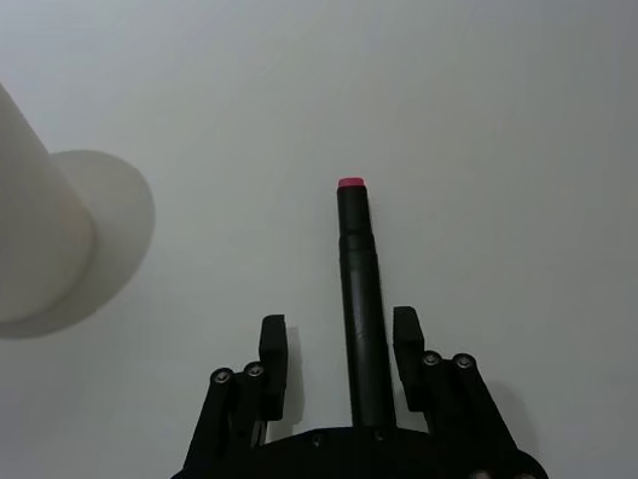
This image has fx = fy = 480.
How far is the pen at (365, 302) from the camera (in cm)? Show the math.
Physical size ≈ 1.5 cm
Endpoints: (344, 305), (382, 301)
Apparent size = √((382 − 344)² + (305 − 301)²) = 38 px
Distance = focal length × physical size ÷ apparent size = 480 × 1.5 ÷ 38 = 18.9 cm
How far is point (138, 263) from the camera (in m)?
0.212
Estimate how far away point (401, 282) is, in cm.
20.5
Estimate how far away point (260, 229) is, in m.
0.220
